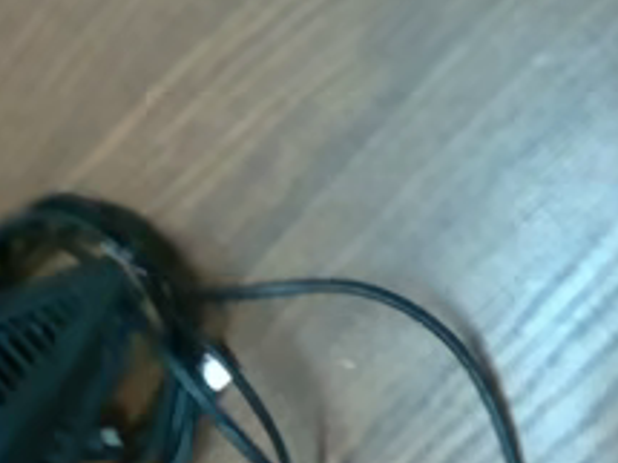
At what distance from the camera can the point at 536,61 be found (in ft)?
1.051

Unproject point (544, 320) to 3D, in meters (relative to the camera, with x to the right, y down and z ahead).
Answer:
(0.079, 0.030, 0.309)

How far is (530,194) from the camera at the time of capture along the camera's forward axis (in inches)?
12.45

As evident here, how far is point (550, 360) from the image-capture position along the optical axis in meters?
0.307

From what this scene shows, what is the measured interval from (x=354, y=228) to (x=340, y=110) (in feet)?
0.148

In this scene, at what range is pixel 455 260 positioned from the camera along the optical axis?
1.065 ft

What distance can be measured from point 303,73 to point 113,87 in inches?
3.49

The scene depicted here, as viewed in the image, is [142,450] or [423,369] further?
[142,450]

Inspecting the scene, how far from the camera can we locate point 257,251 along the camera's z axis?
0.358m

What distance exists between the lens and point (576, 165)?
0.311 metres

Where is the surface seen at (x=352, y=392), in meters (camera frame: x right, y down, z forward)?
(0.016, 0.058, 0.335)

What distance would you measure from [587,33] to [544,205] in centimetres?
6.0

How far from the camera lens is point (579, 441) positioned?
0.984ft

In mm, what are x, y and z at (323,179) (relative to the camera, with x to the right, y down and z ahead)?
(6, -19, 350)

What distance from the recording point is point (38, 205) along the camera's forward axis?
15.51 inches

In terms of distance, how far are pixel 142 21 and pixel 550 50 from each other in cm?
17.2

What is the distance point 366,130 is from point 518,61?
60 mm

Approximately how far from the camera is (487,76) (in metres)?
0.327

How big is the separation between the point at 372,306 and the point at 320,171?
5.5 cm
